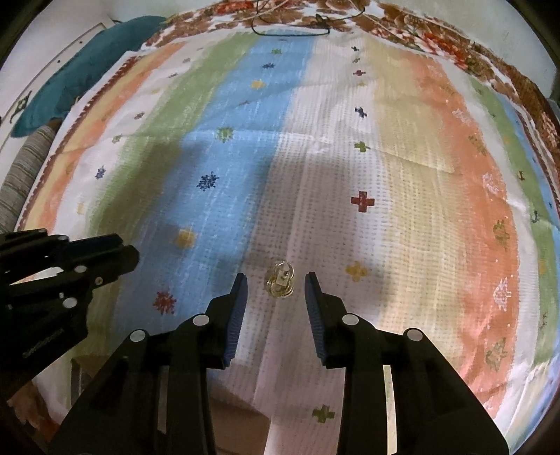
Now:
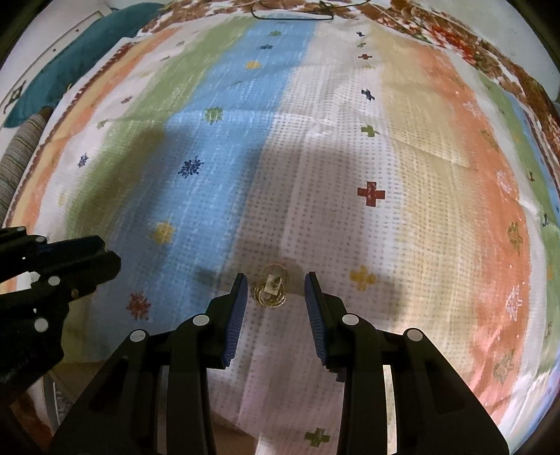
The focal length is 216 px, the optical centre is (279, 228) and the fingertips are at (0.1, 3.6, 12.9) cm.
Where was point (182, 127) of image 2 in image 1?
[197, 145]
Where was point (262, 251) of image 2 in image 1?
[273, 251]
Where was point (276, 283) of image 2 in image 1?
[285, 277]
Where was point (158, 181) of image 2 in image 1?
[178, 194]
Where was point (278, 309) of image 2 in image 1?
[287, 299]
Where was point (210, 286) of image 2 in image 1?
[229, 282]
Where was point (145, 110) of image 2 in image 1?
[159, 127]
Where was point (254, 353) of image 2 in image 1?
[268, 336]
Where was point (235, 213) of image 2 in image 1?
[249, 220]
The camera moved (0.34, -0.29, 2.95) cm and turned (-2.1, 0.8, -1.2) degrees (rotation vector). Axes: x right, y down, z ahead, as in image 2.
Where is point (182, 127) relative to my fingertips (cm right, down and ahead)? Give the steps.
Match in image 1: (197, 145)
Lens distortion: too large to triangulate
Depth by eye ≈ 17.9 cm
Right of the camera ≈ -9.5 cm
Down from the camera ≈ -9.9 cm
From the fingertips = (right, down, depth) - fingertips = (-9.5, -9.9, 17.9) - (0.1, 3.6, 12.9) = (-9.6, -13.5, 5.0) cm
Between the fingers? no
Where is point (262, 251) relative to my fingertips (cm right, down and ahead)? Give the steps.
Match in image 1: (273, 251)
Lens distortion: small
Corrected for the turn = (273, 251) rotated by (2.1, -0.8, 1.2) degrees = (270, 243)
Parallax in x = 270 - 262 = 8 px, too small to triangulate
Depth by eye ≈ 13.3 cm
Right of the camera = (x - centre x) * depth / focal length = (262 - 279) * 13.3 / 216 = -1.0 cm
Down from the camera = (y - centre y) * depth / focal length = (251 - 228) * 13.3 / 216 = 1.4 cm
From the fingertips = (right, down, depth) - fingertips = (-1.0, 1.4, 13.3) - (0.1, 3.6, 12.9) = (-1.1, -2.2, 0.4) cm
Between the fingers? no
